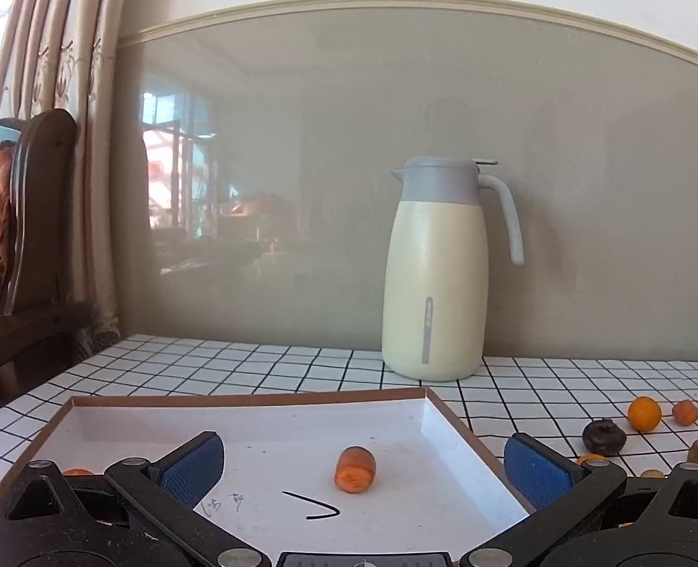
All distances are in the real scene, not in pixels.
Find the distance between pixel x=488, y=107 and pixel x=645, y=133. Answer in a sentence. The straight-line distance between pixel x=488, y=107 and pixel x=645, y=133 is 10.9 inches.
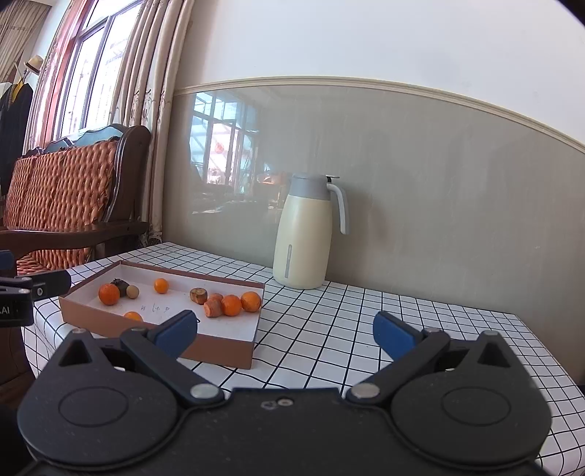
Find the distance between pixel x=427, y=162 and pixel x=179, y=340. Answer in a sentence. The straight-line distance between pixel x=427, y=162 and pixel x=179, y=340 is 28.3 inches.
